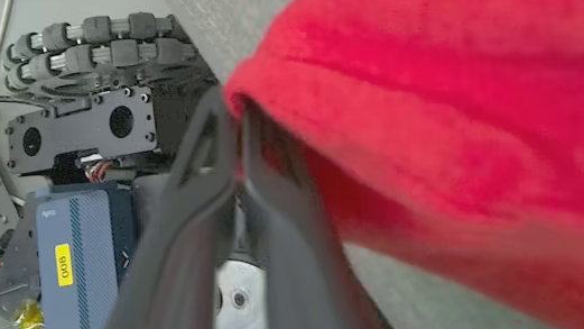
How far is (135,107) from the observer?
1.227 feet

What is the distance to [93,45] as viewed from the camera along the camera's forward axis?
14.05 inches

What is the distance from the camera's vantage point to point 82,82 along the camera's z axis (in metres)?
0.382

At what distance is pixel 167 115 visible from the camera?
0.377 metres

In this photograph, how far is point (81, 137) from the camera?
1.302 feet

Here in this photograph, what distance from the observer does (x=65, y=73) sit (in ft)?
1.201

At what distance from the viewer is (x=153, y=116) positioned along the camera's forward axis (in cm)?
36.9
